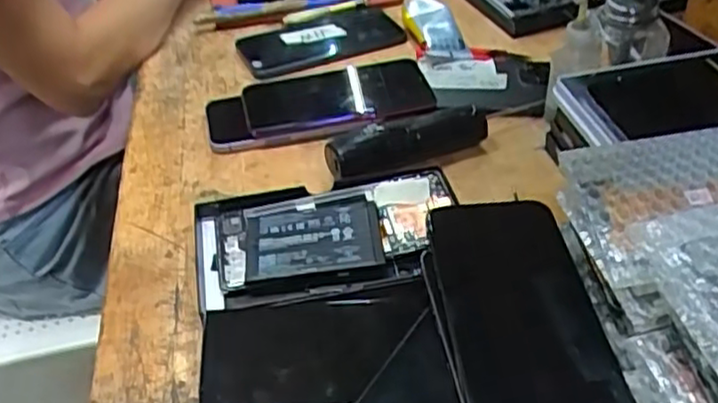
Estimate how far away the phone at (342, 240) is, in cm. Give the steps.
Opposite edges: (195, 242), (458, 202)
Actual size across the line of sight ~ 17.6 cm
Apparent size = sqrt((458 - 195)**2 + (242 - 202)**2) = 266 px
Focal length ~ 710 px
Distance = focal length * actual size / apparent size = 710 * 17.6 / 266 = 47.0 cm
